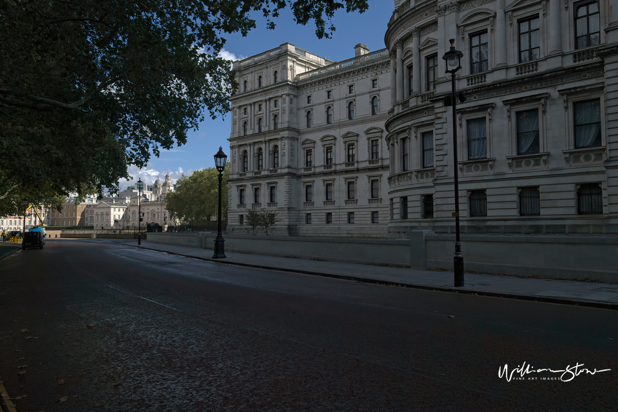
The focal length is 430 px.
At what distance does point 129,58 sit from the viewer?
1298cm

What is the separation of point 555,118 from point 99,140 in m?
22.4

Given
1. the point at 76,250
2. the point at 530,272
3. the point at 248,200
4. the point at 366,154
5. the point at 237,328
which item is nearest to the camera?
the point at 237,328

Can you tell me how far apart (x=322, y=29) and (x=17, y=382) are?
9.51m

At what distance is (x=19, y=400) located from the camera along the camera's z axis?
4.14 metres

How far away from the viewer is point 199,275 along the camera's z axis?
1563 cm

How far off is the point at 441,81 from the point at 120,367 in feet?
81.5

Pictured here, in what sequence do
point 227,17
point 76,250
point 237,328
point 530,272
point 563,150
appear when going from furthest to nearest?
1. point 76,250
2. point 563,150
3. point 530,272
4. point 227,17
5. point 237,328

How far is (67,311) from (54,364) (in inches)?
150

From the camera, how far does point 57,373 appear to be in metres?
4.93

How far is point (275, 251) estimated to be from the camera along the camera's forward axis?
24.7 meters

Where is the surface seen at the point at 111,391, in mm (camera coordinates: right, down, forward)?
(-2016, 1891, 4391)

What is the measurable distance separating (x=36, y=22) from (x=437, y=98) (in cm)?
2143

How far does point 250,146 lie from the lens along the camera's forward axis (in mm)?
66188

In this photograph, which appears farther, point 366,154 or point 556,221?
point 366,154

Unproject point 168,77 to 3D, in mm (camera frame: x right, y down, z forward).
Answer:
(-5179, -4728, 15820)

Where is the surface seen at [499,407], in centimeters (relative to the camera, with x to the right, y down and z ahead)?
(175, 185, 394)

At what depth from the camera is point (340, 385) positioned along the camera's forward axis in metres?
4.43

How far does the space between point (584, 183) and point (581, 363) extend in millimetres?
19149

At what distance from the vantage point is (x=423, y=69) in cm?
2864

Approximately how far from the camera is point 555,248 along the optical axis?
532 inches

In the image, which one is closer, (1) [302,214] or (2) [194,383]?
(2) [194,383]

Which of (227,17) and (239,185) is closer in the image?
(227,17)
